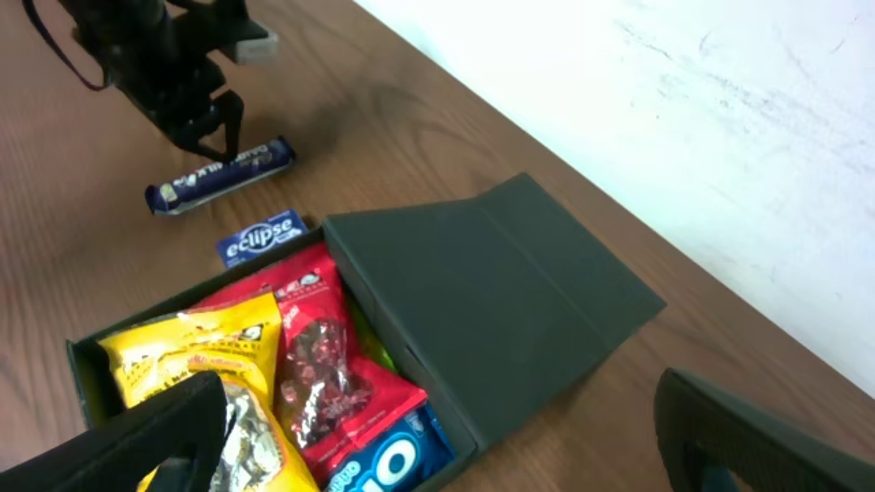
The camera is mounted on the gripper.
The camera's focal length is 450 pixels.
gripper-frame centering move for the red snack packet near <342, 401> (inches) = left by 2.4, down by 5.7
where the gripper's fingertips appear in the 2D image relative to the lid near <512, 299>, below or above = below
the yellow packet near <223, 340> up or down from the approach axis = down
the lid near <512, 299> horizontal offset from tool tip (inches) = right by 2.6
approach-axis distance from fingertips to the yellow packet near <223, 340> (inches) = 6.6
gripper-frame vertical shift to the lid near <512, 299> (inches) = down by 5.1
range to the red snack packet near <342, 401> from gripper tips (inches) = 8.5
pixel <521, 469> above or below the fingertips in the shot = below
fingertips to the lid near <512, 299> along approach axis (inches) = 10.0
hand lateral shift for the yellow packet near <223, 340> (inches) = left by 5.5
